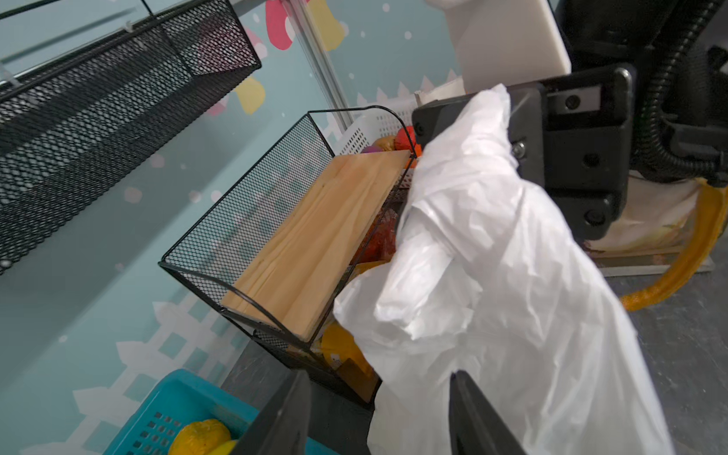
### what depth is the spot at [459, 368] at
Approx. 102 mm.

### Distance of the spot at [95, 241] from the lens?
Approx. 401 mm.

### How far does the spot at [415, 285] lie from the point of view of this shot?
Approx. 87 mm.

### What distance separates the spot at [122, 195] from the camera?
Approx. 423 mm.

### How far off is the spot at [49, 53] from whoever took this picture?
Approx. 362 mm.

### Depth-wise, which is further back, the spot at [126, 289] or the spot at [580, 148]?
The spot at [126, 289].

